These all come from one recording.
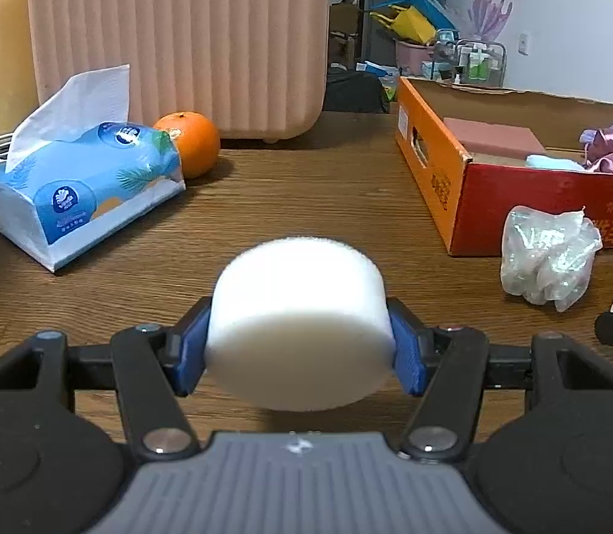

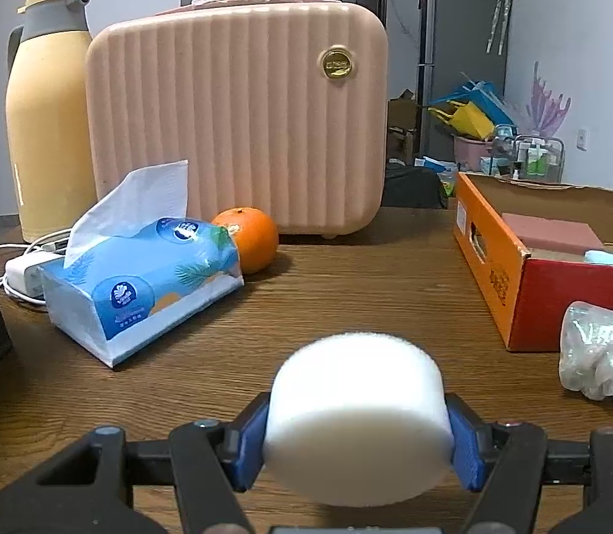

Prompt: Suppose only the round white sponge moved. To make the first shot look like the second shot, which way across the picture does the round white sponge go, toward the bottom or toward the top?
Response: toward the bottom

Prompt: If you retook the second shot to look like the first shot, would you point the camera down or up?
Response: down

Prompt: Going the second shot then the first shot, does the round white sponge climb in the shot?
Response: yes

